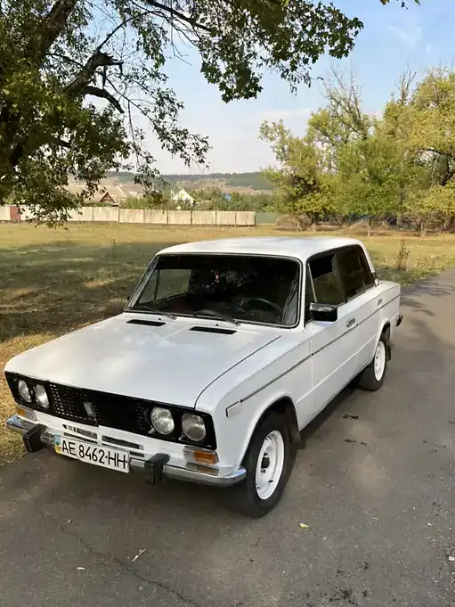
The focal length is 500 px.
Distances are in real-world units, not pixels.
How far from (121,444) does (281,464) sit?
110cm

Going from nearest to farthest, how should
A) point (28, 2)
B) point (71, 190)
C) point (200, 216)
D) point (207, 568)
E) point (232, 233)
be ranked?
1. point (207, 568)
2. point (28, 2)
3. point (71, 190)
4. point (232, 233)
5. point (200, 216)

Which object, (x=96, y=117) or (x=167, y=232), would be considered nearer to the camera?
(x=96, y=117)

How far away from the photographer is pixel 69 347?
3654 mm

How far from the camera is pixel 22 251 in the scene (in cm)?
2410

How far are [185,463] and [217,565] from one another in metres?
0.57

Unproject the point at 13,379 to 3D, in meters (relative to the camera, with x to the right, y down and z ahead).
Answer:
(-1.48, 0.52, 3.45)

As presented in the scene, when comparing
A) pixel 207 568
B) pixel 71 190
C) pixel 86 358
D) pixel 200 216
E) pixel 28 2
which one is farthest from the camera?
pixel 200 216

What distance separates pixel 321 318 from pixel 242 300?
2.15 ft

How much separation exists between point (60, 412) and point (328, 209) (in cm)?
4176

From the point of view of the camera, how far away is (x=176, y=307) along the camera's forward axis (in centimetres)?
426

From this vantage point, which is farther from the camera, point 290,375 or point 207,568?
point 290,375

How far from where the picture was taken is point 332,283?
4474 millimetres

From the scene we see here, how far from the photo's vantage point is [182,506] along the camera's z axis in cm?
334

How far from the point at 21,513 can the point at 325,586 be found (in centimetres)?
194

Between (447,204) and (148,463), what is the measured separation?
3402 centimetres

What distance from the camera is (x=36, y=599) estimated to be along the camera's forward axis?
253cm

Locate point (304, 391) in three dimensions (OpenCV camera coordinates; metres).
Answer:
(0.55, 0.63, 3.63)

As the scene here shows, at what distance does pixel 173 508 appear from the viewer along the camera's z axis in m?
3.32

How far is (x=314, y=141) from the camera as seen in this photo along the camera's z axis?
43.5 meters

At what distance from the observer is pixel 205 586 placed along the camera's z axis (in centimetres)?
263

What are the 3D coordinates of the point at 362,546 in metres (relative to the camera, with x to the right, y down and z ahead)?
(0.79, 1.41, 2.97)

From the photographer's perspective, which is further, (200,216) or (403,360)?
(200,216)
